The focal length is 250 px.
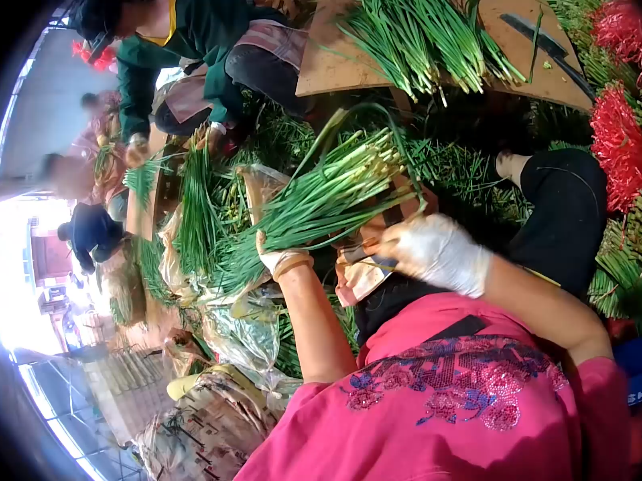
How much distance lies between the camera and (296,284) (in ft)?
1.281

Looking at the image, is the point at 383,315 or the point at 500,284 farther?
the point at 383,315

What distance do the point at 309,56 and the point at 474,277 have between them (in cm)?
58.9

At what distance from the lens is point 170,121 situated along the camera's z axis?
717mm

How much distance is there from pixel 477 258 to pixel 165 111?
3.361ft

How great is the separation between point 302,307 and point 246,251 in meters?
0.224

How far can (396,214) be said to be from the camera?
1.287ft

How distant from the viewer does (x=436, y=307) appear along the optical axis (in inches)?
12.23

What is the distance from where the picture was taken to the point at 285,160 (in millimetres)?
995

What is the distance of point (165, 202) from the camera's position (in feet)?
4.994

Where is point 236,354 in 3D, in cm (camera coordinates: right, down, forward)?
(-25.2, 33.0, 63.8)

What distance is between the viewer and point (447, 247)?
0.270 metres

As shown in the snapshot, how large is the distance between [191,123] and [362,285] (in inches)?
33.75

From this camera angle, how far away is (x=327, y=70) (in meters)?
0.462

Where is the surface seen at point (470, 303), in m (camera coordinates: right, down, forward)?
(0.205, 0.089, 0.289)

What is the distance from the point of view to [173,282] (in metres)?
0.766

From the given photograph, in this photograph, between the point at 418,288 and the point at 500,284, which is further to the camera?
the point at 418,288

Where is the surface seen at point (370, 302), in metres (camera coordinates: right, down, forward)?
(0.086, 0.108, 0.417)

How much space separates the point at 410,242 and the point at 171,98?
960 millimetres

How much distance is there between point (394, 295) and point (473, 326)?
166mm
